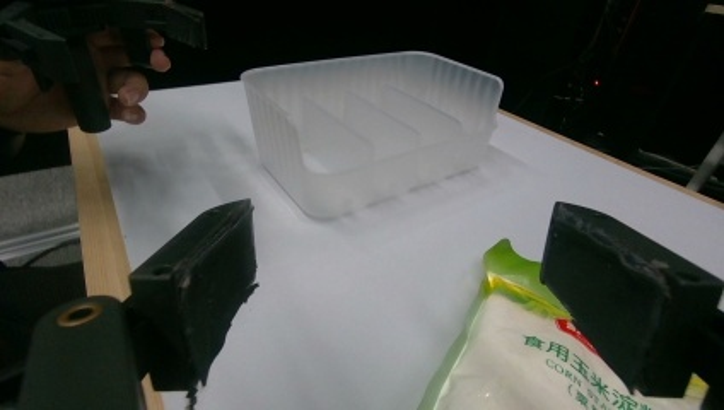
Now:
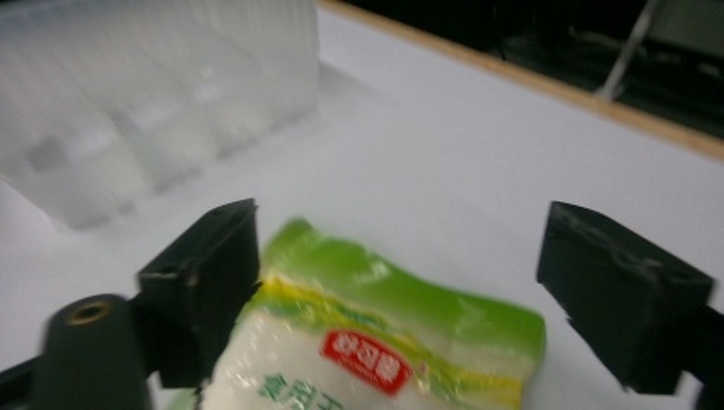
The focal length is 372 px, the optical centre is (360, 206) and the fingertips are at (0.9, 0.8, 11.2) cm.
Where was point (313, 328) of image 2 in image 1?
[541, 313]
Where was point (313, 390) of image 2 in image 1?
[566, 349]
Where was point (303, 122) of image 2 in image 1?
[470, 177]
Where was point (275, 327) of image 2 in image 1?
[515, 309]
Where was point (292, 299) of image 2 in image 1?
[518, 293]
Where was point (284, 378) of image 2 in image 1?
[539, 339]
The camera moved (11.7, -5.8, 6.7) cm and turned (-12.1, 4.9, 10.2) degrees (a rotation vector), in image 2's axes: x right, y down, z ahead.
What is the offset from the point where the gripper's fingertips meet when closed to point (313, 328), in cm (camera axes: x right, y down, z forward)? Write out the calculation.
Match in image 1: (541, 313)
Lens distortion: small
Without the rotation = (541, 313) rotated by (12.1, -4.9, -10.2) degrees = (507, 201)
Parallax in x = 507 - 313 = 194 px
Pixels from centre = 507 - 360 = 147 px
Depth = (focal length * move right - pixels from centre * move ahead) / parallax = (372 * 11.7 - 147 * 6.7) / 194 = (4352.4 - 984.9) / 194 = 3367.5 / 194 = 17.4 cm
Right of the camera = (x - centre x) * depth / focal length = (313 - 360) * 17.4 / 372 = -2.2 cm
Down from the camera = (y - centre y) * depth / focal length = (328 - 206) * 17.4 / 372 = 5.7 cm
Offset = (right, down, depth) - fingertips = (-2.2, 5.7, 17.4) - (0.9, 0.8, 11.2) = (-3.1, 4.9, 6.2) cm
Would the fingertips close on that exact spot? no
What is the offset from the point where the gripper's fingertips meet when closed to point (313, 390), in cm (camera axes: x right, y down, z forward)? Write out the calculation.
Match in image 1: (566, 349)
Lens distortion: small
Without the rotation = (566, 349) rotated by (12.1, -4.9, -10.2) degrees = (531, 229)
Parallax in x = 531 - 313 = 218 px
Pixels from centre = 531 - 360 = 171 px
Depth = (focal length * move right - pixels from centre * move ahead) / parallax = (372 * 11.7 - 171 * 6.7) / 218 = (4352.4 - 1145.7) / 218 = 3206.7 / 218 = 14.7 cm
Right of the camera = (x - centre x) * depth / focal length = (313 - 360) * 14.7 / 372 = -1.9 cm
Down from the camera = (y - centre y) * depth / focal length = (390 - 206) * 14.7 / 372 = 7.3 cm
Offset = (right, down, depth) - fingertips = (-1.9, 7.3, 14.7) - (0.9, 0.8, 11.2) = (-2.8, 6.5, 3.5) cm
Would the fingertips close on that exact spot? no
